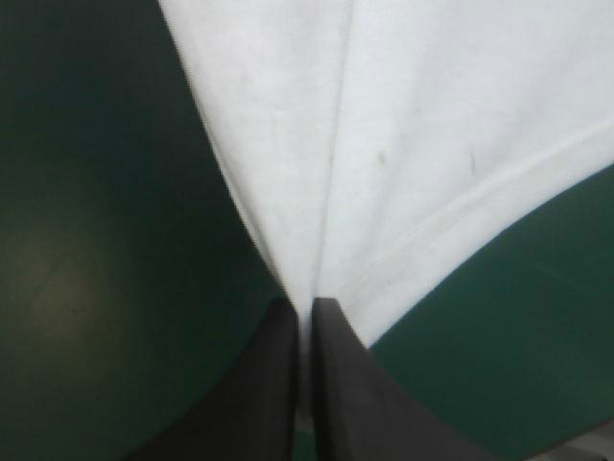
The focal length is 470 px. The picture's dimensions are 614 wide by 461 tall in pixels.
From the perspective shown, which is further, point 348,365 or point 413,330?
point 413,330

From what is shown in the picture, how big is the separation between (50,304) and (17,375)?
0.118 ft

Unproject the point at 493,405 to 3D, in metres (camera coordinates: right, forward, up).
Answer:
(0.102, 0.257, -0.107)

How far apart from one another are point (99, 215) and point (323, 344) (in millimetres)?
169

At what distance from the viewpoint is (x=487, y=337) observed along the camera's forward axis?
0.254 m

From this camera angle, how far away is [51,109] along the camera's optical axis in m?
0.219

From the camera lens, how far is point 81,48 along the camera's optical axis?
21.8 centimetres

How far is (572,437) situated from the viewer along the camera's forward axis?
10.39 inches

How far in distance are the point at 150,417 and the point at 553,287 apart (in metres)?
0.218

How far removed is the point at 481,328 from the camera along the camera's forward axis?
253 millimetres

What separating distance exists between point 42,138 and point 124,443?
15.0 cm

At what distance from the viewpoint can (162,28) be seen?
0.220m

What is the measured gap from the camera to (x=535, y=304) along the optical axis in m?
0.256

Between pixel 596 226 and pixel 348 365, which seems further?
pixel 596 226

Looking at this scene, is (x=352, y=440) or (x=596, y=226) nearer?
(x=352, y=440)

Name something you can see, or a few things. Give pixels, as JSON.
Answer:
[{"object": "cloth", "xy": [402, 144]}]

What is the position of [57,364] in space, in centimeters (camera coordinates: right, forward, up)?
(-11.6, 22.7, -7.5)

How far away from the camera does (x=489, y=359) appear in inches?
10.05
